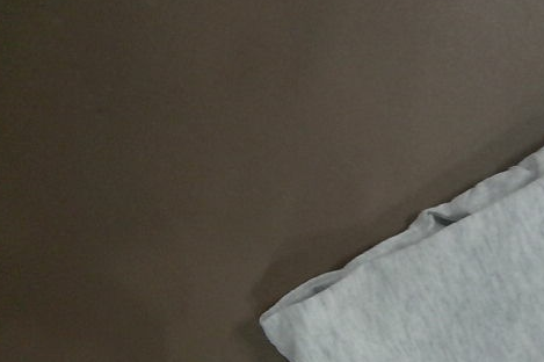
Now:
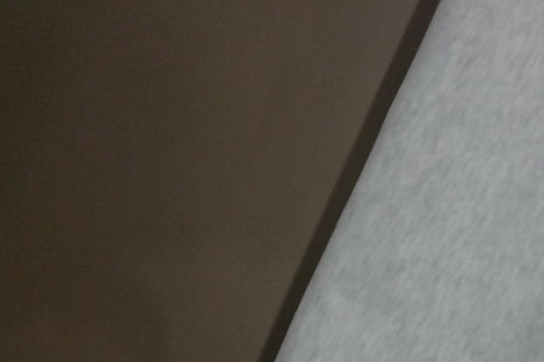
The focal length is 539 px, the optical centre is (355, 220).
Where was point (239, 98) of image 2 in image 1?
[210, 97]
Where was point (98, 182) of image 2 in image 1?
[59, 204]
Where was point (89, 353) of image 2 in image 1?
out of view
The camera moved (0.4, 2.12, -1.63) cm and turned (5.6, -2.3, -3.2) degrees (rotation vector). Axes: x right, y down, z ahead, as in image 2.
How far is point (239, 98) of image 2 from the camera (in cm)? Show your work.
In image 1: (210, 97)
Lens distortion: small
Corrected for the turn = (210, 97) rotated by (-5.6, 2.3, 3.2) degrees = (241, 145)
Parallax in y = 145 - 98 = 47 px
Pixels from centre = 145 - 220 = -75 px
Depth = (focal length · move down - pixels from centre · move ahead) / parallax = (539 · 2.12 - (-75) · (-1.63)) / 47 = (1142.68 - 122.25) / 47 = 1020.43 / 47 = 21.7 cm
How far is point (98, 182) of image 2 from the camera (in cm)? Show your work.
In image 1: (59, 204)
Lens distortion: small
Corrected for the turn = (59, 204) rotated by (-5.6, 2.3, 3.2) degrees = (86, 241)
Parallax in y = 241 - 182 = 59 px
Pixels from centre = 241 - 220 = 21 px
Depth = (focal length · move down - pixels from centre · move ahead) / parallax = (539 · 2.12 - 21 · (-1.63)) / 59 = (1142.68 - (-34.23)) / 59 = 1176.91 / 59 = 19.9 cm
